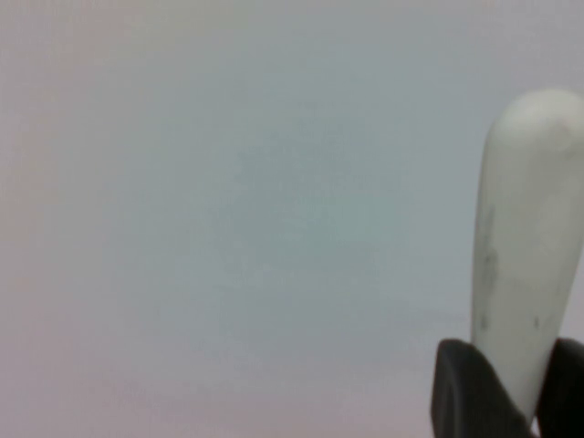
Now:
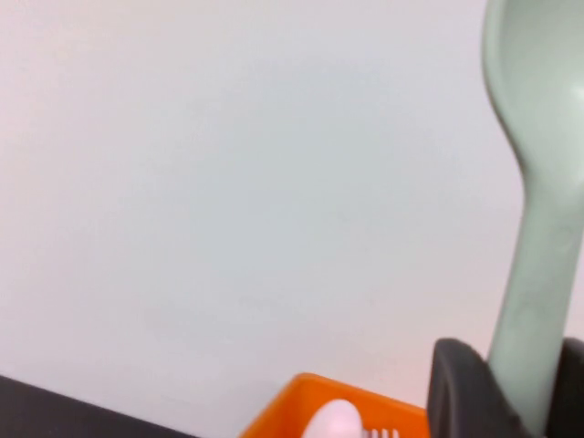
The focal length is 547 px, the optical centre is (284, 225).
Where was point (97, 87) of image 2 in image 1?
out of view
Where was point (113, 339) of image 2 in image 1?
out of view
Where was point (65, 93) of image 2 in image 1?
out of view
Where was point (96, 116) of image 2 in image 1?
out of view
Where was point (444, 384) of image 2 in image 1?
on the gripper
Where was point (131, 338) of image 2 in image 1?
out of view
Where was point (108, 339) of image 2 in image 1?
out of view
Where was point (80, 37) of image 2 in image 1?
out of view
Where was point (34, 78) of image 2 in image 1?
out of view
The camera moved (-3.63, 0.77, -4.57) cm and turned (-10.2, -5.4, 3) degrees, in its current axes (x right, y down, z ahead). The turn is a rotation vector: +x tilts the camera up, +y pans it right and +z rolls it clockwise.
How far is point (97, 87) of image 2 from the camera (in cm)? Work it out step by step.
Match in image 1: out of view, so can't triangulate
Depth by eye ≈ 41.7 cm
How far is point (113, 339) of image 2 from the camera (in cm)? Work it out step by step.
Match in image 1: out of view, so can't triangulate
Depth by eye ≈ 47.3 cm
